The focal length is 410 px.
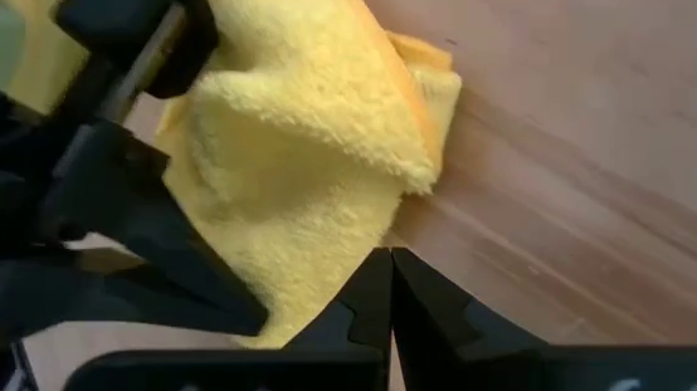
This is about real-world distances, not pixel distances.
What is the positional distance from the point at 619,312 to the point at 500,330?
60mm

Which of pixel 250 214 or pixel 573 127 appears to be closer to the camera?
pixel 573 127

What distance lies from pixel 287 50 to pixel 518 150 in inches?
2.90

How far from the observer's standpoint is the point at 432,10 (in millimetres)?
137

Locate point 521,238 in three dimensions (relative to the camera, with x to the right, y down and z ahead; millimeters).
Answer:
(50, 12, 117)

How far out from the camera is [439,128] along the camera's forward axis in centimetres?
12.6

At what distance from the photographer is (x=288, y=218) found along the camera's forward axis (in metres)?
0.133

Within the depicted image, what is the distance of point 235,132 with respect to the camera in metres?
0.125

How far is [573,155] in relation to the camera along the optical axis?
0.359 feet

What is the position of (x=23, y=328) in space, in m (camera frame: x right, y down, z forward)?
(-0.093, 0.038, 0.117)

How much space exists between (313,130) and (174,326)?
7.6cm

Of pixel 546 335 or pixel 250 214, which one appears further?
pixel 250 214

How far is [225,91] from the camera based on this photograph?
11.9 centimetres

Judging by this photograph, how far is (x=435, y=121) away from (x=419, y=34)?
0.035 metres

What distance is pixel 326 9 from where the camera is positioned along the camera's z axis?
4.73 inches

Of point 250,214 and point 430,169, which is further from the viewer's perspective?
point 250,214

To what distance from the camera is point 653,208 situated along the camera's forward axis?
0.098 meters

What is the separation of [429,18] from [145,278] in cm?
12.5

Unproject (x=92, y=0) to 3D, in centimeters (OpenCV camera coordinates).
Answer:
(-6.6, -5.0, 10.5)

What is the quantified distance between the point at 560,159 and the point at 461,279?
46 mm

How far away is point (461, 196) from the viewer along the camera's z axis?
12.8 cm
